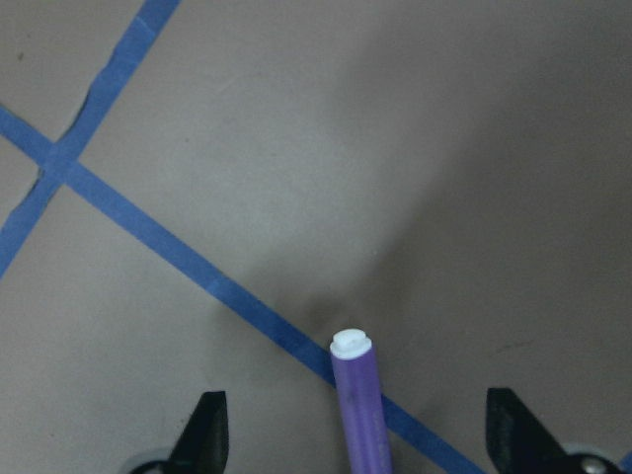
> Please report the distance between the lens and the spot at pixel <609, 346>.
16.7 cm
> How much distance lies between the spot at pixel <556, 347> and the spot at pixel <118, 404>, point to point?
17.2 cm
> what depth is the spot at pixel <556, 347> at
16.9 cm
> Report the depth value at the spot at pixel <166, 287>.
17.4 cm
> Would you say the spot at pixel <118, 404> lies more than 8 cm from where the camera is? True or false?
true
